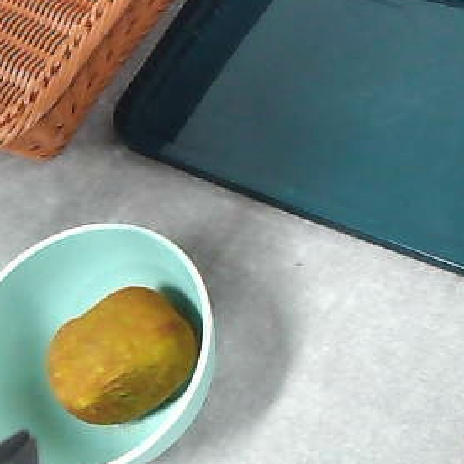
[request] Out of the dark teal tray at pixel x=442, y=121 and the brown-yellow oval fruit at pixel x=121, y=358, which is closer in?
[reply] the brown-yellow oval fruit
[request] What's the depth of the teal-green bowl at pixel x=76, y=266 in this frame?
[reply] 37.7 centimetres
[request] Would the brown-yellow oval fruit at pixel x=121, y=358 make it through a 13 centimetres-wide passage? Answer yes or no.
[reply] yes
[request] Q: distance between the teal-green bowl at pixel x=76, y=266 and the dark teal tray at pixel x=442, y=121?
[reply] 20.4 centimetres
